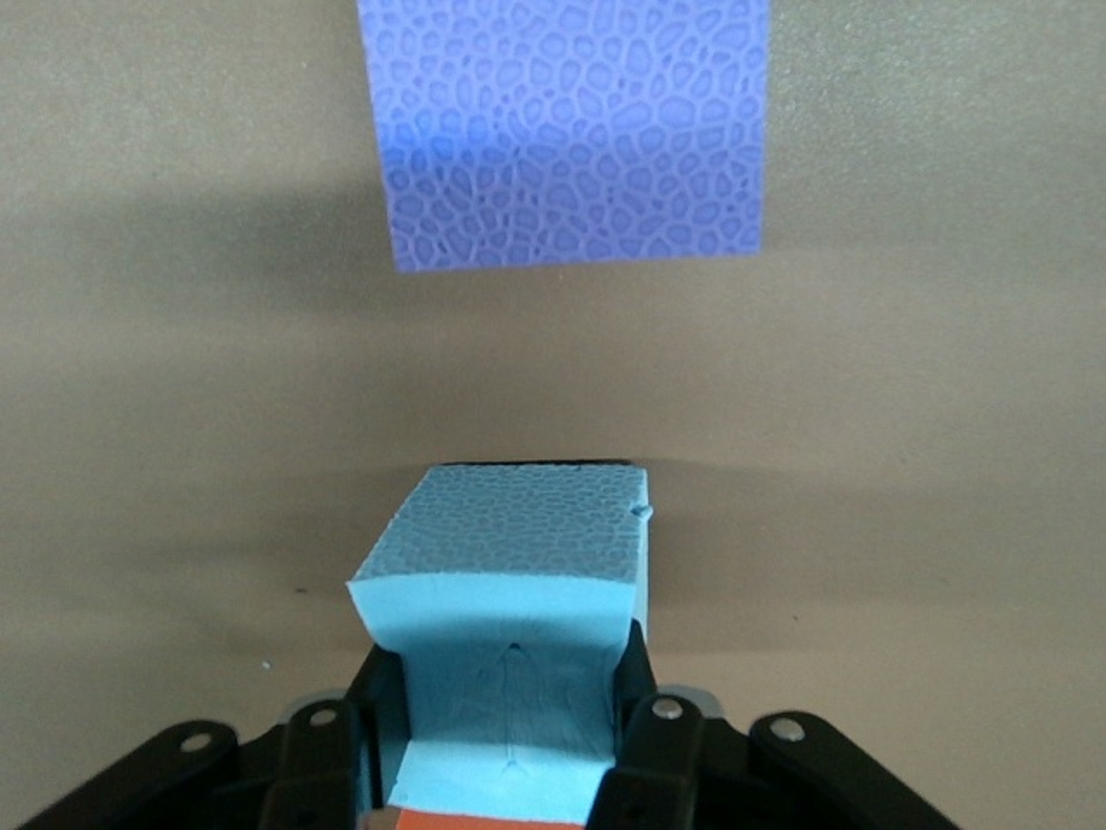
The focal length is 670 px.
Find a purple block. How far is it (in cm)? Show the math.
Location: (565, 130)
Opposite edges: (375, 136), (762, 136)
Span in the image = 762 - 375 = 387 px
Actual span ≈ 8.4 cm
Depth = focal length · actual span / span in the image = 670 · 8.4 / 387 = 14.5 cm
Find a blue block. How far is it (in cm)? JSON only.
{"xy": [505, 649], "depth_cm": 13.1}
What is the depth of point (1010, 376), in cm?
16.6
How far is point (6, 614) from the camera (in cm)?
21.9
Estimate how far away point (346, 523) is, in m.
0.197
